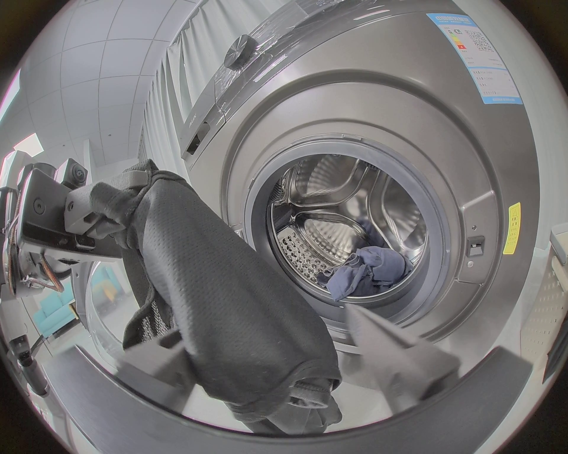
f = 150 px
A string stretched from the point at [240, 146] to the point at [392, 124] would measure 21 centimeters.
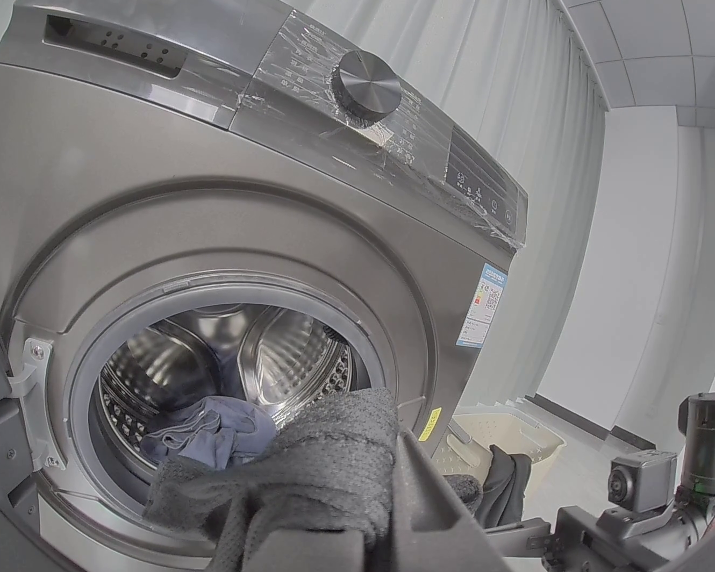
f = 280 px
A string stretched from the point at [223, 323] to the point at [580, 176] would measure 242 centimeters.
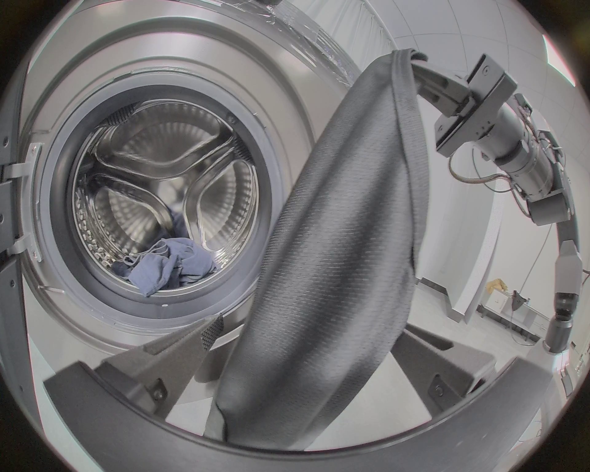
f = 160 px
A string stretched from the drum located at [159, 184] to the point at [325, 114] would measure 41 centimeters.
